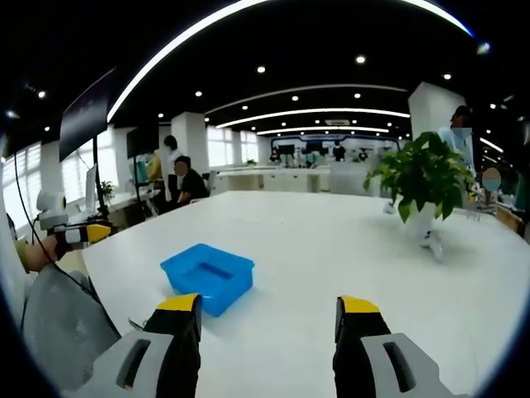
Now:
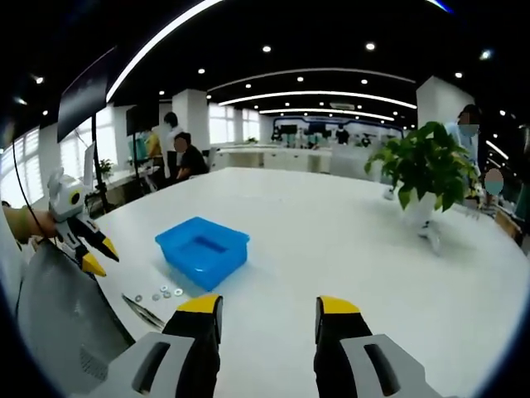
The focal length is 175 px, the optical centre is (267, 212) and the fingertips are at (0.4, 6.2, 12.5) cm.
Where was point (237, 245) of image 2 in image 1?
[242, 271]
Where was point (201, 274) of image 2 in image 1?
[208, 301]
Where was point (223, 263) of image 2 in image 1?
[229, 289]
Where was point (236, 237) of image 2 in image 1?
[241, 263]
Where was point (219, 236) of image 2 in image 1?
[223, 263]
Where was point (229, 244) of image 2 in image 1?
[235, 270]
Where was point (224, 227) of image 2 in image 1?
[228, 253]
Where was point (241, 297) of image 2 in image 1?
[249, 321]
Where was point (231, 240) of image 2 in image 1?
[236, 266]
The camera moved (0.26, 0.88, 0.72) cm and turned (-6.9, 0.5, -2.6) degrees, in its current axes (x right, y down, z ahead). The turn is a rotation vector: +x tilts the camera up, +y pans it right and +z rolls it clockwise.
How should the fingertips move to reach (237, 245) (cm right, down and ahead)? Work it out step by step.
In image 1: (242, 271)
Lens distortion: small
Without the rotation = (242, 271) rotated by (6.9, -0.5, 2.6) degrees = (239, 247)
Disparity in x = 239 - 237 = 2 px, too small to triangulate
Depth by eye: about 28.6 cm
Right of the camera: about -5.1 cm
Down from the camera: about 5.4 cm
From the fingertips = (right, down, depth) - fingertips = (-5.1, 5.4, 28.6) - (0.4, 6.2, 12.5) = (-5.5, -0.8, 16.1) cm
Would closing now pinch that exact spot? no
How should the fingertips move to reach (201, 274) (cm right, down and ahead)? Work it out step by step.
In image 1: (208, 301)
Lens distortion: too large to triangulate
Depth by eye: about 23.5 cm
Right of the camera: about -9.8 cm
Down from the camera: about 9.2 cm
From the fingertips = (right, down, depth) - fingertips = (-9.8, 9.2, 23.5) - (0.4, 6.2, 12.5) = (-10.2, 3.0, 11.0) cm
Would closing now pinch that exact spot? no
